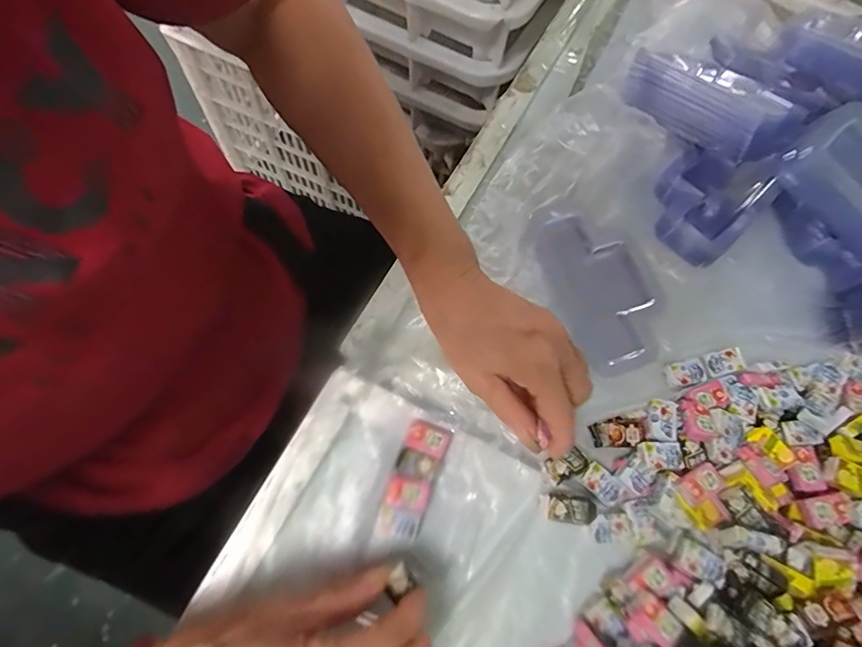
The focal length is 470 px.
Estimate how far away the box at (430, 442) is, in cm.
31.4
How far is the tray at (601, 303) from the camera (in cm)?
36.4
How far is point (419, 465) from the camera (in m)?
0.304
